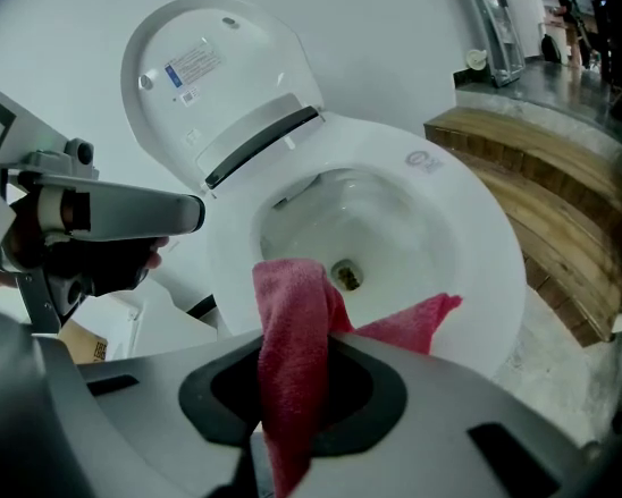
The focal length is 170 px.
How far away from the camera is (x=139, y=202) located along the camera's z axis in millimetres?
65

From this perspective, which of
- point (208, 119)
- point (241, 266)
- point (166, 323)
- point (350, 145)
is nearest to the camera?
point (241, 266)

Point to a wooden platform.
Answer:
(540, 188)

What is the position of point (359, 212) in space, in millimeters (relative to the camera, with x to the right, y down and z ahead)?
(121, -90, 416)

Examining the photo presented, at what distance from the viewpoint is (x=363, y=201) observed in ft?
1.29

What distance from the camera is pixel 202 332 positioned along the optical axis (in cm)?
64.4

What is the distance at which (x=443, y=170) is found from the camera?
0.15 meters

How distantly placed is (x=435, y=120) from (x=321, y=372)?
1.12 m

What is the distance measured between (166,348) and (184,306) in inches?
16.82

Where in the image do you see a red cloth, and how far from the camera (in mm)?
[291, 347], 73 mm

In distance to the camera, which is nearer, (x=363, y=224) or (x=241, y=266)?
(x=241, y=266)

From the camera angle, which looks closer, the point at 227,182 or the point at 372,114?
the point at 227,182

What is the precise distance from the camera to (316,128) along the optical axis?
1.086 ft

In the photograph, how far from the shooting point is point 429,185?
0.16m

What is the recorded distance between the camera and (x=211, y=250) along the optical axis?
0.26m

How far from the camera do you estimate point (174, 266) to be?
25.11 inches

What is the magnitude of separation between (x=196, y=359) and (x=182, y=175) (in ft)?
1.47

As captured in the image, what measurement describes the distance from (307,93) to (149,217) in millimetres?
465

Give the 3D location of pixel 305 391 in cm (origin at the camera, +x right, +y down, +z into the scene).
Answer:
(-0.1, 6.8, 6.8)
